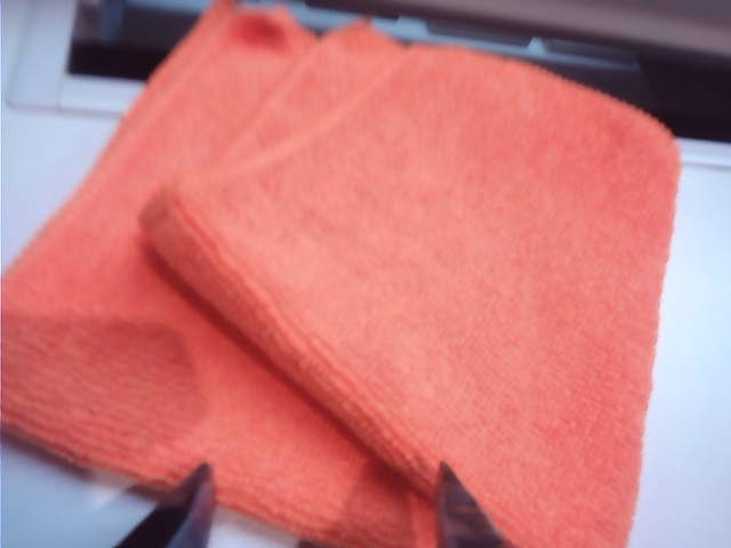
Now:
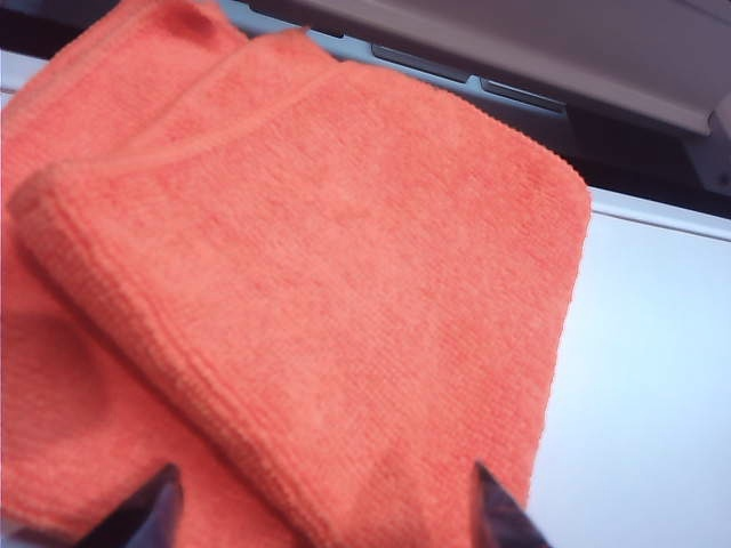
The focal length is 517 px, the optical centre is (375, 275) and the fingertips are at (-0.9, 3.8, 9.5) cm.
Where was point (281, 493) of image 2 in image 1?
[404, 460]
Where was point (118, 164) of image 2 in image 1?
[227, 172]
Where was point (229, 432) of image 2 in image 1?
[349, 405]
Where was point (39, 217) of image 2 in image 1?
[169, 226]
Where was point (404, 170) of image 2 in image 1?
[482, 145]
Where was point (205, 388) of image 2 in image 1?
[325, 367]
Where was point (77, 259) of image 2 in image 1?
[205, 260]
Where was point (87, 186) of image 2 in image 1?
[206, 194]
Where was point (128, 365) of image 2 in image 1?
[253, 352]
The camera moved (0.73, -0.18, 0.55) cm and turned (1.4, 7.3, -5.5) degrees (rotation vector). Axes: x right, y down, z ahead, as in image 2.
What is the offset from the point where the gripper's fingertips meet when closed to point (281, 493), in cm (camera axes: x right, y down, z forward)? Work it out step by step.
Same point in image 1: (404, 460)
Lens distortion: small
With the camera's turn undone = (404, 460) rotated by (-1.4, -7.3, 5.5) degrees = (319, 474)
Disparity in x = 319 - 281 = 38 px
Pixels from centre = 319 - 375 = -56 px
Depth = (focal length * move right - pixels from centre * move ahead) / disparity = (517 * 0.73 - (-56) * 0.55) / 38 = (377.41 - (-30.8)) / 38 = 408.21 / 38 = 10.7 cm
Right of the camera = (x - centre x) * depth / focal length = (281 - 375) * 10.7 / 517 = -1.9 cm
Down from the camera = (y - centre y) * depth / focal length = (493 - 275) * 10.7 / 517 = 4.5 cm
From the fingertips = (right, down, depth) - fingertips = (-1.9, 4.5, 10.7) - (-0.9, 3.8, 9.5) = (-1.0, 0.7, 1.2) cm
Between the fingers? maybe
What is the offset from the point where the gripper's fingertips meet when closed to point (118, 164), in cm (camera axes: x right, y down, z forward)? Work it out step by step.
Same point in image 1: (227, 172)
Lens distortion: small
With the camera's turn undone = (227, 172) rotated by (-1.4, -7.3, 5.5) degrees = (164, 163)
Disparity in x = 164 - 118 = 46 px
Pixels from centre = 164 - 375 = -211 px
Depth = (focal length * move right - pixels from centre * move ahead) / disparity = (517 * 0.73 - (-211) * 0.55) / 46 = (377.41 - (-116.05)) / 46 = 493.46 / 46 = 10.7 cm
Right of the camera = (x - centre x) * depth / focal length = (118 - 375) * 10.7 / 517 = -5.3 cm
Down from the camera = (y - centre y) * depth / focal length = (164 - 275) * 10.7 / 517 = -2.3 cm
From the fingertips = (right, down, depth) - fingertips = (-5.3, -2.3, 10.7) - (-0.9, 3.8, 9.5) = (-4.4, -6.1, 1.2) cm
Between the fingers? no
